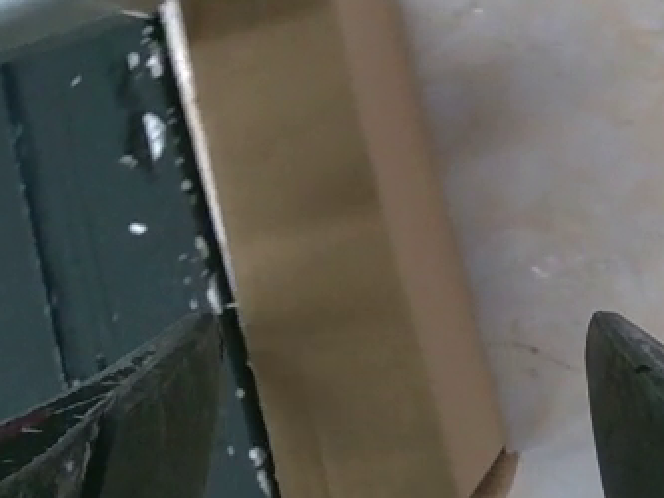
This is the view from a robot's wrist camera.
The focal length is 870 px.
In this image, the depth of the paper box at (339, 234) is roughly 16.1 cm.
In this image, the depth of point (272, 28) is roughly 16.9 cm.
In this image, the depth of point (140, 106) is roughly 33.2 cm.
